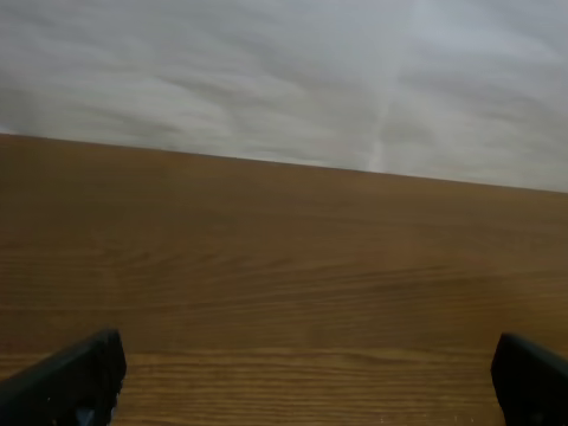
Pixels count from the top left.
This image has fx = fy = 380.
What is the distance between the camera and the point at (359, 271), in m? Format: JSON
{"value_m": 0.418}
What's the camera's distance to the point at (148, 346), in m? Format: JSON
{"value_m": 0.296}
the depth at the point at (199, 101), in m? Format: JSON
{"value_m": 0.581}
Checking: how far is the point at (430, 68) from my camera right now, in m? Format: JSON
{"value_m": 0.586}
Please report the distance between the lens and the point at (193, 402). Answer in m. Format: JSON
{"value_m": 0.262}
